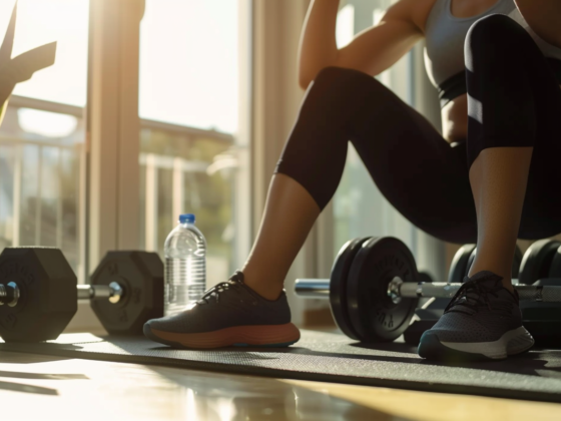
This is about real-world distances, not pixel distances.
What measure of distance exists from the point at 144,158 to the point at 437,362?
2.69m

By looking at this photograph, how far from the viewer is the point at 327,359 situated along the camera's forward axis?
109 cm

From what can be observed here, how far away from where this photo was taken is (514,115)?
1.03 metres

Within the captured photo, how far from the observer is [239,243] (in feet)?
9.45

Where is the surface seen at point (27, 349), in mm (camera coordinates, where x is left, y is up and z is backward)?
(459, -252, -1312)

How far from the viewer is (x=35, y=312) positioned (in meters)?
1.38

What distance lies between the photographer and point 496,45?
1.05 m

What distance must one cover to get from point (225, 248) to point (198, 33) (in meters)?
1.58

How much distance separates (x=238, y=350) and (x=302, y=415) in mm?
568

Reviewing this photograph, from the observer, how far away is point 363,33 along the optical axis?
5.19 ft

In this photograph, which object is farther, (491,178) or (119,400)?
(491,178)

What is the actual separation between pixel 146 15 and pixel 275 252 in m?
1.81

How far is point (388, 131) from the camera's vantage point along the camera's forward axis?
52.7 inches

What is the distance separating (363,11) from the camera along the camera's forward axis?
322 centimetres

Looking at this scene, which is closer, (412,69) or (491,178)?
(491,178)

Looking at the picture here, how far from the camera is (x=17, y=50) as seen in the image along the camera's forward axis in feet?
7.38

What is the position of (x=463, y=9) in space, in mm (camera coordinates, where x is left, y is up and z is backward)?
(-352, 387, -1384)

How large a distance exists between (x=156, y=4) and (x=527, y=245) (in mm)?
1686

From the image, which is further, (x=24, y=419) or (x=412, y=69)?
(x=412, y=69)

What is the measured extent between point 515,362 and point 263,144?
196 centimetres

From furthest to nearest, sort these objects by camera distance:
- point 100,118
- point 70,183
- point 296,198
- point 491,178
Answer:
point 70,183
point 100,118
point 296,198
point 491,178

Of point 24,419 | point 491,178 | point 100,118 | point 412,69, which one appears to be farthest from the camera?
point 412,69

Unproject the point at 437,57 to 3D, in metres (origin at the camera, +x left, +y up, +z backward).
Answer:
(-0.31, 0.30, -1.41)
